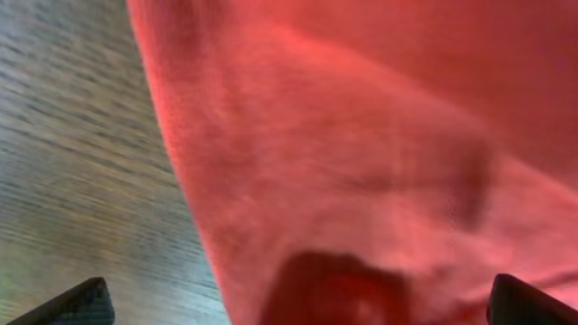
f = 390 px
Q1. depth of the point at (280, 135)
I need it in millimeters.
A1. around 90 millimeters

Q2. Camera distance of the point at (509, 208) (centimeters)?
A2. around 10.7 centimeters

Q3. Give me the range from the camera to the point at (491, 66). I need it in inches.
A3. around 3.2 inches

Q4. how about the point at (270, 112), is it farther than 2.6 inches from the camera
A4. yes

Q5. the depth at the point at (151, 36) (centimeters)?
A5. around 7.2 centimeters

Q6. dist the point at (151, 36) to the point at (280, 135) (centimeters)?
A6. around 3.4 centimeters

